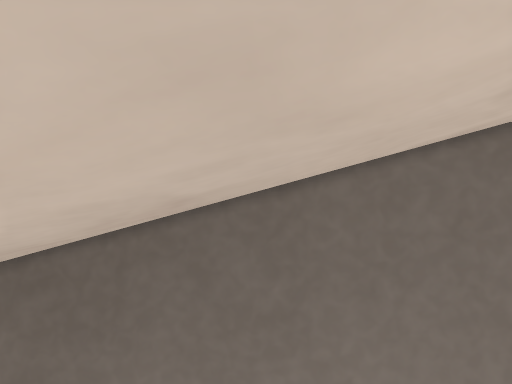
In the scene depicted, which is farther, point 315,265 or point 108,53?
point 315,265

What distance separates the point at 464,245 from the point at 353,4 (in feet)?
3.62

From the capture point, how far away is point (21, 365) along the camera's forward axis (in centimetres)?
129.8

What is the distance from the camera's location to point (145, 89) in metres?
0.34

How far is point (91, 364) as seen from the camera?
4.204ft

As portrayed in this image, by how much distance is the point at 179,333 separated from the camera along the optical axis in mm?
1268

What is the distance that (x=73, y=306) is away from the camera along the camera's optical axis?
130.0 centimetres

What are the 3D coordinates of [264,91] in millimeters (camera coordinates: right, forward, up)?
(8, 414, 95)

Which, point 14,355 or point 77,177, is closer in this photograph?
point 77,177

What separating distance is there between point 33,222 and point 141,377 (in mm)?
679

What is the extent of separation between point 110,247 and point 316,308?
2.068 ft

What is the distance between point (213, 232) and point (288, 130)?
2.395 ft

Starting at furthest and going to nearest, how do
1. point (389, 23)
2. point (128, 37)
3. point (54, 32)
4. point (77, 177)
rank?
1. point (77, 177)
2. point (389, 23)
3. point (128, 37)
4. point (54, 32)

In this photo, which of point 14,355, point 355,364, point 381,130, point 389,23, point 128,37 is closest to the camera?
point 128,37

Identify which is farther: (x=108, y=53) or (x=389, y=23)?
(x=389, y=23)

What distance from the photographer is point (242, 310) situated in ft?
4.13

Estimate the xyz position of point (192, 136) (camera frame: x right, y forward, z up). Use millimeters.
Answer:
(-73, 504, 64)

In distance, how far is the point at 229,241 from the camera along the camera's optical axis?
127.8cm

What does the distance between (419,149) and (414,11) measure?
0.99 meters

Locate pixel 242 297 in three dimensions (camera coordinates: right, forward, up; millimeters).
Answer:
(-39, 1262, -304)

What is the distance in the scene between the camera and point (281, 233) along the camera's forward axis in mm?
1268

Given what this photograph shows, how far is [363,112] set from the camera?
2.026 ft

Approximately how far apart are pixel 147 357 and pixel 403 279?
0.77 metres
